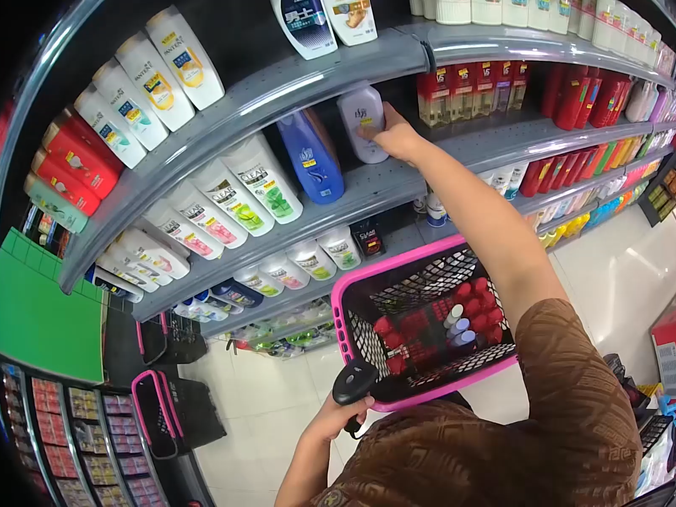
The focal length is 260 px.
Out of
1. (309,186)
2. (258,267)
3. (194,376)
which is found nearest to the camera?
(309,186)

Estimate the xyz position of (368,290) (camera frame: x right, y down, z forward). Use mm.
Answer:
(90, 109, 762)

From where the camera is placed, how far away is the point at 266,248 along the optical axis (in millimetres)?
543

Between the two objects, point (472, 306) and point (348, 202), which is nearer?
point (348, 202)

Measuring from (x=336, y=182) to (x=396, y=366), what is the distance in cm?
60.8

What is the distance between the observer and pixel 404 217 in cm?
81.6

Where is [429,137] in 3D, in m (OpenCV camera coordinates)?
(0.209, -0.279, 0.545)

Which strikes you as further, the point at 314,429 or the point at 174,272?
the point at 174,272

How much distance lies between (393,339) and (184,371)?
6.142 ft

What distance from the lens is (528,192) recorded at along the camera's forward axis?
72.9 cm

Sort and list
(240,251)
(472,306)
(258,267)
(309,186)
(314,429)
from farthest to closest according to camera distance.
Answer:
(472,306) → (258,267) → (240,251) → (309,186) → (314,429)

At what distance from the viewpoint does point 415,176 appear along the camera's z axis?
49.9 cm

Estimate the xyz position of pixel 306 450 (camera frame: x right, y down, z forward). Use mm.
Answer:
(-67, 343, 357)

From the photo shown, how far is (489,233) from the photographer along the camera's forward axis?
302 millimetres

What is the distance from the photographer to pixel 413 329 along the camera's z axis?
0.996 meters

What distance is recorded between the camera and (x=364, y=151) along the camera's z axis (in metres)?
0.508

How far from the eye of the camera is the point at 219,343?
171.3 centimetres

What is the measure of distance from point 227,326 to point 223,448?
1.251m

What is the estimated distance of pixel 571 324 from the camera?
0.180 metres

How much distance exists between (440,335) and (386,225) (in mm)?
491

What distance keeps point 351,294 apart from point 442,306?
47.8 centimetres

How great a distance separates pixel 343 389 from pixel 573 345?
1.171 feet

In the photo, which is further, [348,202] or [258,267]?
[258,267]
